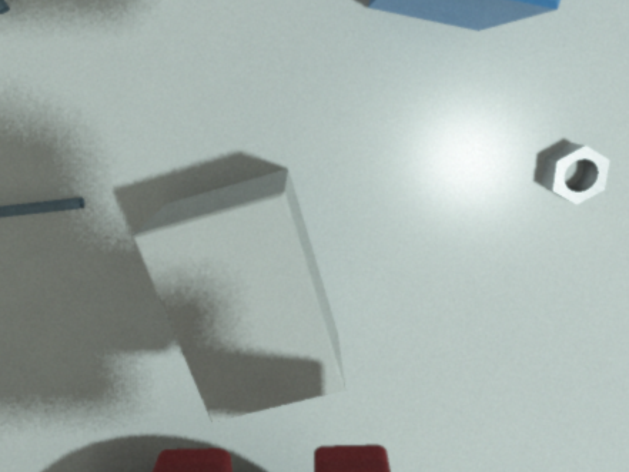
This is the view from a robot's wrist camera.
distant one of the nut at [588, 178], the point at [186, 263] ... the nut at [588, 178]
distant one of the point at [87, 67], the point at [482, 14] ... the point at [87, 67]
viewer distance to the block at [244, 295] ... 10.6 cm
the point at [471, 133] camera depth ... 12.4 cm
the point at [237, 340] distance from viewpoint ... 10.9 cm
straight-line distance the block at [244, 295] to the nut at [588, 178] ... 9.2 cm
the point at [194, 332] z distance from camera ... 10.8 cm
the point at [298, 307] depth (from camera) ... 10.7 cm
